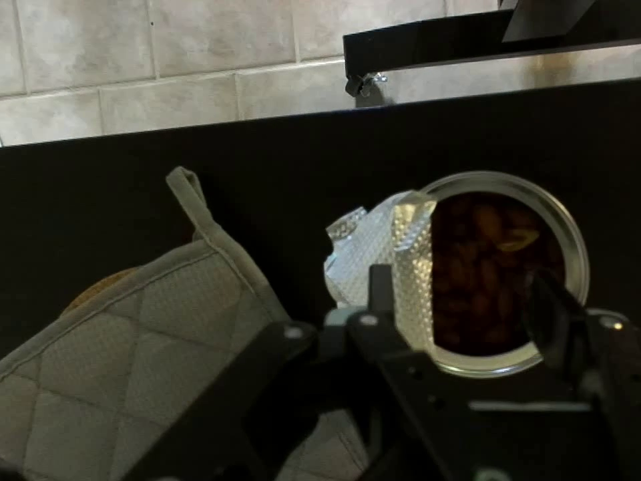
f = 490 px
How far does the camera sit from the surface at (144, 123)? 109.8 centimeters
The surface at (22, 280) further away than the surface at (359, 109)? Yes
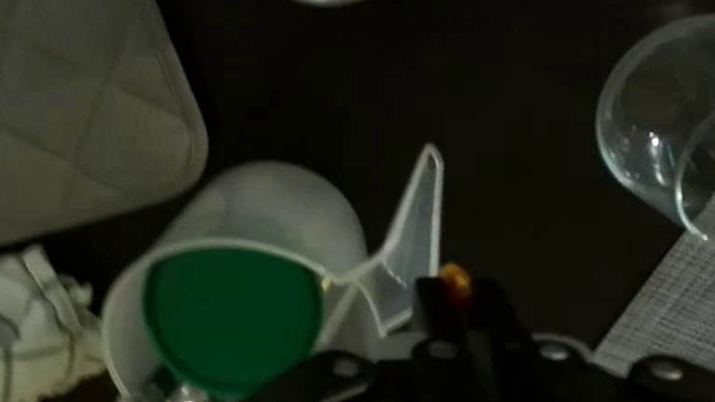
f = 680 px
How far does the camera sit from the surface at (114, 195)? 38.5 centimeters
The surface at (709, 128) further away than the surface at (131, 198)? No
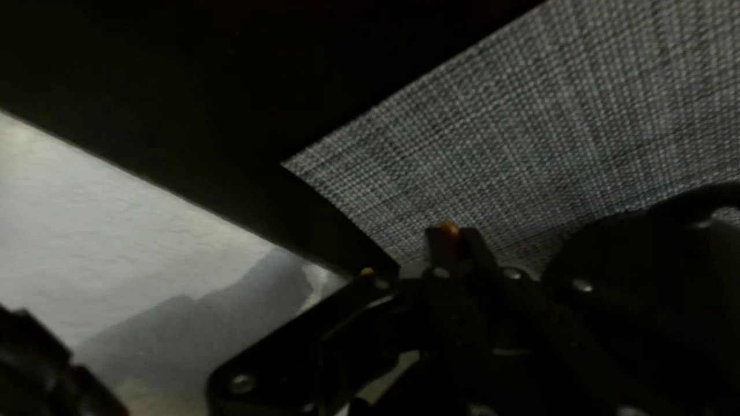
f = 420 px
How far does the camera sit from the surface at (609, 223)? 18.1 centimeters
The surface at (590, 288) further away than the surface at (518, 240)? No
